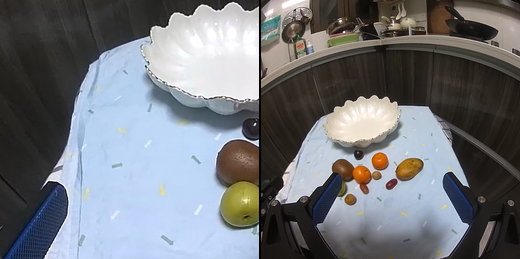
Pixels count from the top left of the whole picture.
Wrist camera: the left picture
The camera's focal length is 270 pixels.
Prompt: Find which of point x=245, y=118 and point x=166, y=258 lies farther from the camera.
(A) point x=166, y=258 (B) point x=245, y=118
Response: B

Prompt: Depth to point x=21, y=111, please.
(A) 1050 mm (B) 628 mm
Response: B

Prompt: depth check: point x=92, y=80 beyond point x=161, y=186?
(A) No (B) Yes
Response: B

